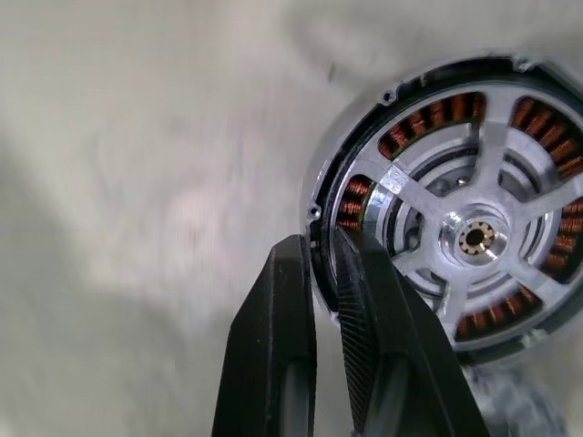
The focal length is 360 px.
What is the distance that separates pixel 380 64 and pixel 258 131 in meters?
0.05

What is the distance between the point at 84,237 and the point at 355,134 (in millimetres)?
124

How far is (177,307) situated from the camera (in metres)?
0.16

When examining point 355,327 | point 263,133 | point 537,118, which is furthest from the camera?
point 263,133

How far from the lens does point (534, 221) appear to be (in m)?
0.11

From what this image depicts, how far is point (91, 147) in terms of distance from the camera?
5.73 inches

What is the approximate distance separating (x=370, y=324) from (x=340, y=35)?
0.11 meters

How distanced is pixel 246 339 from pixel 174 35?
0.12 meters

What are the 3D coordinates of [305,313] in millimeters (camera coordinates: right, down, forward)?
(3, 17, 64)

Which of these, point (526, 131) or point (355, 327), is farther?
point (526, 131)

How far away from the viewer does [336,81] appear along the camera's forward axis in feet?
0.43

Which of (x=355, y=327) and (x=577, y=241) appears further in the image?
(x=577, y=241)

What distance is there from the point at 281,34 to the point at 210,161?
55 millimetres

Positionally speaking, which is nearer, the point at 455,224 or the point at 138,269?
the point at 455,224

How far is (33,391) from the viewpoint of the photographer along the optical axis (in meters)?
0.17

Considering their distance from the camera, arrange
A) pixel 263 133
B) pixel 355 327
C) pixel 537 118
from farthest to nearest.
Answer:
pixel 263 133 > pixel 537 118 > pixel 355 327

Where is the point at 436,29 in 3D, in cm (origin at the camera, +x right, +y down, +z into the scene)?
(5.4, -6.7, 12.7)

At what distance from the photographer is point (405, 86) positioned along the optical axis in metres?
0.10

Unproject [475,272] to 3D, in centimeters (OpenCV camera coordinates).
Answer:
(5.8, 1.7, 11.0)

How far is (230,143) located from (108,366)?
12.2cm

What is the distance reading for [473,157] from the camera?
0.11 meters

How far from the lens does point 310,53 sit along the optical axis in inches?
5.20

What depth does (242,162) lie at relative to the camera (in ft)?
0.47
